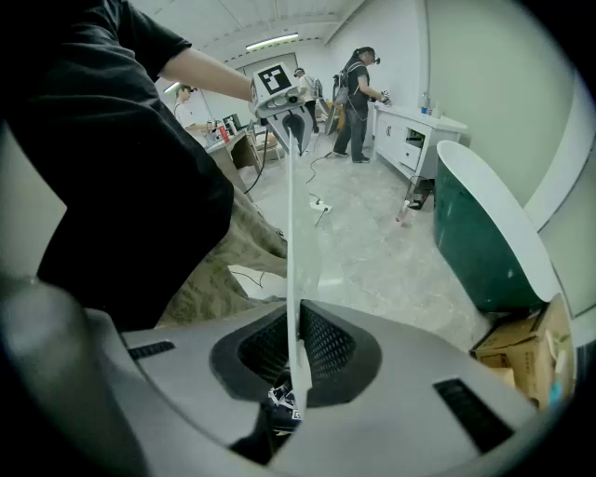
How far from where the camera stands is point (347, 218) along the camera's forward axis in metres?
1.29

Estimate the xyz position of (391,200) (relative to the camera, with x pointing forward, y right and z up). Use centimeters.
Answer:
(131.3, 95.5, 34.3)

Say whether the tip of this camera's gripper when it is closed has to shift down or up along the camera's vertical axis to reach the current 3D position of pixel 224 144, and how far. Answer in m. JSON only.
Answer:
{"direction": "up", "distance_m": 0.980}

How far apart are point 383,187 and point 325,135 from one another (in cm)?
204.3

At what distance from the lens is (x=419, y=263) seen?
90.0 cm

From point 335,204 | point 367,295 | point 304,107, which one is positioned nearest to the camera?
point 304,107

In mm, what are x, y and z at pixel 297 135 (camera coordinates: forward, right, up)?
(286, -7, 225)

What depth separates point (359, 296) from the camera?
2.899ft

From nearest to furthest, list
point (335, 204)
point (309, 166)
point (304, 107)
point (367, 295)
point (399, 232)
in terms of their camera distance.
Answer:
point (304, 107) → point (367, 295) → point (399, 232) → point (335, 204) → point (309, 166)

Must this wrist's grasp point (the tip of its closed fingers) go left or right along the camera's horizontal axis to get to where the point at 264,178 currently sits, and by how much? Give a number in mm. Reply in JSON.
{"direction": "left", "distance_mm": 528}

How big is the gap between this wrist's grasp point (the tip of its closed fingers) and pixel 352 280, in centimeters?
97.9

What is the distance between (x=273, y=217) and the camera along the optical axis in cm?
146.8

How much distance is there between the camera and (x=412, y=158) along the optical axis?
1087 millimetres

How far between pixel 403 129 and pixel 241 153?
2.06 metres

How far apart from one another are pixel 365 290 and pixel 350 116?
204.4cm

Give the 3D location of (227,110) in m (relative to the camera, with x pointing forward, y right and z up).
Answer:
(2.979, -2.077, 3.502)

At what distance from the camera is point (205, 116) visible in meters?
2.60

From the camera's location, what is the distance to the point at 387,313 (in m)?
0.77

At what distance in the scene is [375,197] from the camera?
1385 millimetres

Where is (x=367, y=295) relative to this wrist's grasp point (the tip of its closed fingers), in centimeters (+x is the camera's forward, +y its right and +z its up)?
(76.8, 46.8, -37.9)

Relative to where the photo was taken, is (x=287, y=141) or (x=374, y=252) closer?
(x=287, y=141)

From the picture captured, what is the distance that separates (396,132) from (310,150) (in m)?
1.50

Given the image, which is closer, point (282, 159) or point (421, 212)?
point (421, 212)

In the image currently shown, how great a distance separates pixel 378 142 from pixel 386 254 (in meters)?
1.52

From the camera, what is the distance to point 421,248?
0.96m

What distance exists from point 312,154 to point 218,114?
332.9 centimetres
